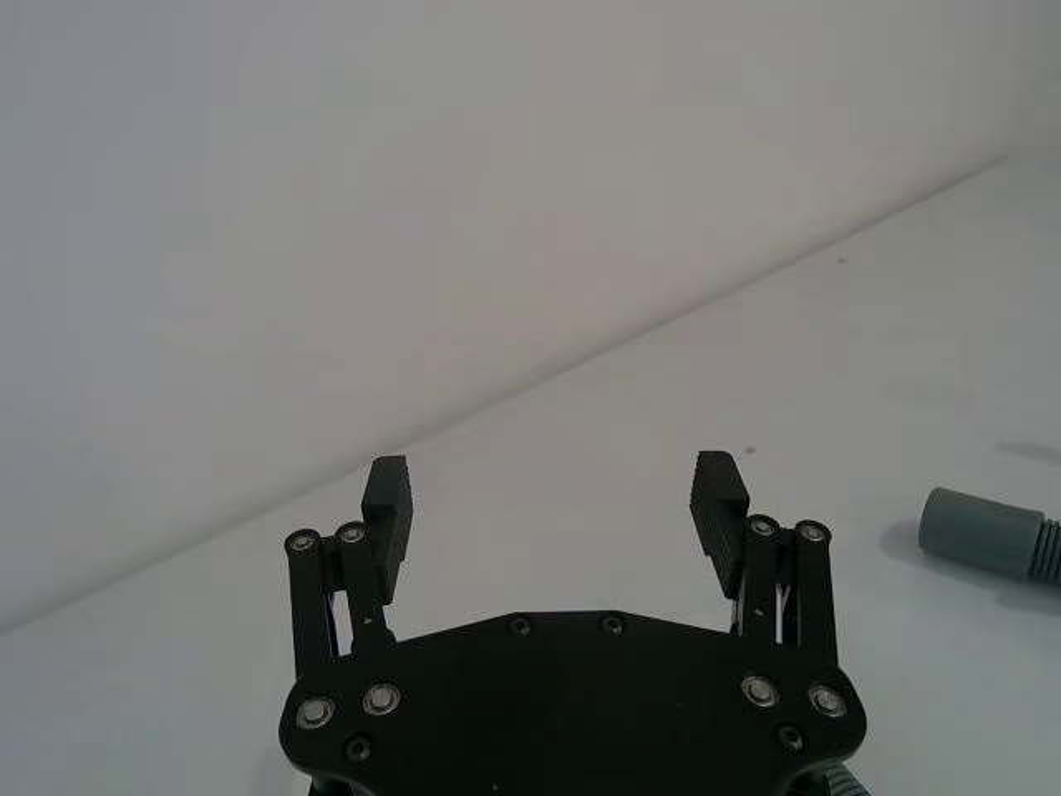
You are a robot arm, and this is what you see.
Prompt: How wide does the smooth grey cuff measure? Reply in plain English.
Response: The smooth grey cuff has a width of 25 millimetres.

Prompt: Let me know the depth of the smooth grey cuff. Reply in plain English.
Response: From the viewpoint of this photo, the smooth grey cuff is 243 millimetres away.

